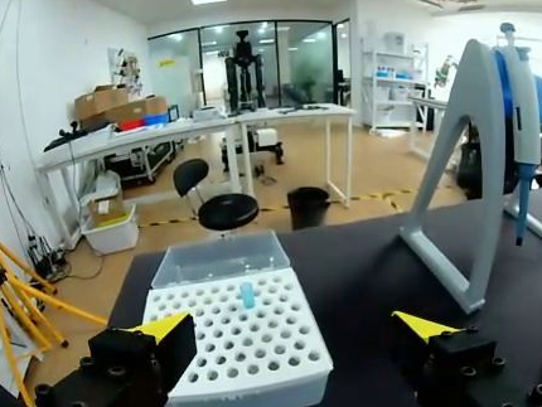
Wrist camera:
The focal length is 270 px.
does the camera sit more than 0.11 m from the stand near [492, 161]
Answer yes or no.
yes
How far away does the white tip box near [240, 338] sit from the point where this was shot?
~0.16 m
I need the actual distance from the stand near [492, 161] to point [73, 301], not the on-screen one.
~1.90 m
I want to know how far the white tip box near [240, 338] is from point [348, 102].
~5.76 m
